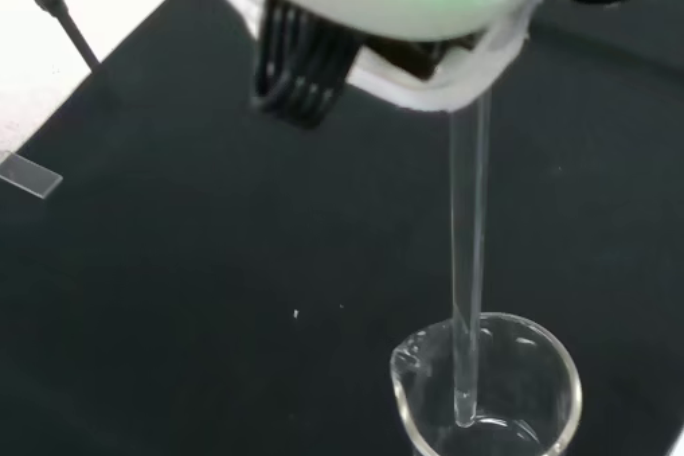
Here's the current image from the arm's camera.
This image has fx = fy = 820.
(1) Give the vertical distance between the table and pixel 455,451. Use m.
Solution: 0.000 m
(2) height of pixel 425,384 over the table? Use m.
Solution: 0.074 m
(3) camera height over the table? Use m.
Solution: 0.373 m
